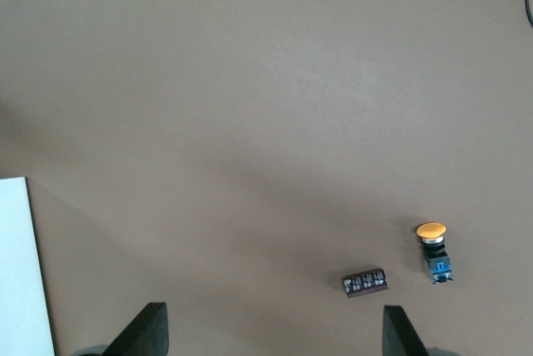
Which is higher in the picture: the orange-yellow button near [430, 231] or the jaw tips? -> the orange-yellow button near [430, 231]
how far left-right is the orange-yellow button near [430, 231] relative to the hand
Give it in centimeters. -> right: 19.1 cm
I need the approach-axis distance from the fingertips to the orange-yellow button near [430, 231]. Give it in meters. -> 0.341 m
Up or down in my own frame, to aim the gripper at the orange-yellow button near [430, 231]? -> down
